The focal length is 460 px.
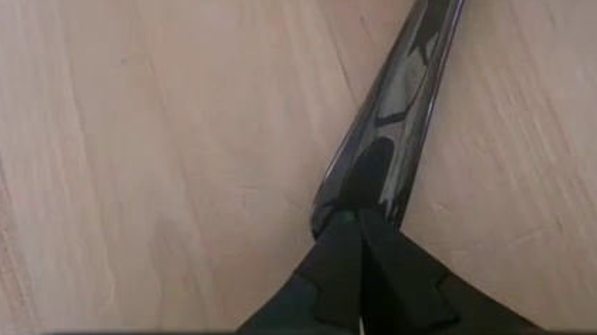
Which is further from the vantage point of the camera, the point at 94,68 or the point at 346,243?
the point at 94,68

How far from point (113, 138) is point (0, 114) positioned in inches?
1.06

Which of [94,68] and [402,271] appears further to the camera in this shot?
[94,68]

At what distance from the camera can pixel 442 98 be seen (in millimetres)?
90

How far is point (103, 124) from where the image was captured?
0.105 metres

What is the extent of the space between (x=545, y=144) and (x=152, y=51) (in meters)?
0.081

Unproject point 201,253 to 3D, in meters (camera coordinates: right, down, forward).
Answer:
(-0.019, 0.017, 0.091)

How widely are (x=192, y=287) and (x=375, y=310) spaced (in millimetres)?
36

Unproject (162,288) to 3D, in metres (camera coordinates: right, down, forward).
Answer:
(-0.027, 0.024, 0.093)

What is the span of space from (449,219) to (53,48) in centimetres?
9.5

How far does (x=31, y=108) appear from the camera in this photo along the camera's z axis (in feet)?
0.347

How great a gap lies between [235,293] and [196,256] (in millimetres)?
10

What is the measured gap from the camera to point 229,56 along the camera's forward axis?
93 mm

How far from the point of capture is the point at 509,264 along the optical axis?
87mm

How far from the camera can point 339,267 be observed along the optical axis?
0.076 m

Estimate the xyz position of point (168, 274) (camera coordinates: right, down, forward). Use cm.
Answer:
(-2.6, 2.1, 9.2)

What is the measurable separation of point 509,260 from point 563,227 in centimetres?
1.2

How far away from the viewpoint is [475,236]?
0.290 feet

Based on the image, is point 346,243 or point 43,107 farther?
point 43,107

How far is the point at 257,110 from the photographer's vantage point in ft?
0.304

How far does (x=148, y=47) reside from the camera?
0.319 feet
